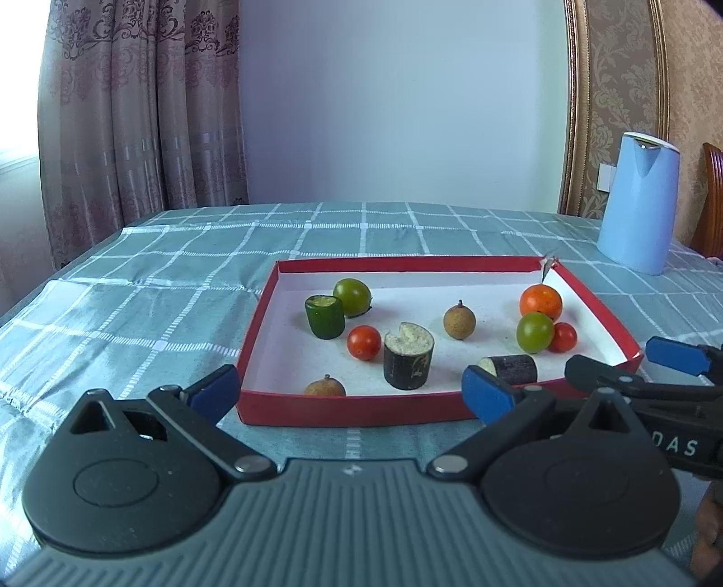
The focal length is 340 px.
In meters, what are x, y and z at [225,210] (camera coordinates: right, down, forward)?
(-0.267, -0.160, 0.661)

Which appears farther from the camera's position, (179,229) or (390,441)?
(179,229)

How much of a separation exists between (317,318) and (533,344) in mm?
181

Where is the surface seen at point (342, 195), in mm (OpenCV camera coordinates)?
(-40, -349, 1254)

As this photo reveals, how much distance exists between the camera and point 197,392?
9.8cm

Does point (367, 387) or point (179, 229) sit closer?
point (367, 387)

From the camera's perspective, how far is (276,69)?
1.083 meters

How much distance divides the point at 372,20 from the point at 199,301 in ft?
3.743

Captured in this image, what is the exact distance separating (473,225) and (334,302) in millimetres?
387

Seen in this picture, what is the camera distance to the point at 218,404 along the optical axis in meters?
0.107

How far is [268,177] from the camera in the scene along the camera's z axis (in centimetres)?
130.5

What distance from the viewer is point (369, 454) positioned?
0.604 ft

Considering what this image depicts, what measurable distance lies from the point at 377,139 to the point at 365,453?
1130mm

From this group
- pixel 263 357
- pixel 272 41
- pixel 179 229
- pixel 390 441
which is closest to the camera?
pixel 390 441

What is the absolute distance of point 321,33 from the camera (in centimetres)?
97.8

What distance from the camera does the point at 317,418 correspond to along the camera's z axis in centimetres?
19.1

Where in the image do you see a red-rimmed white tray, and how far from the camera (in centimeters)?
[343,410], 18.7 centimeters

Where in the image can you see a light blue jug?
[637,203]

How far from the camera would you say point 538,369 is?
0.243m
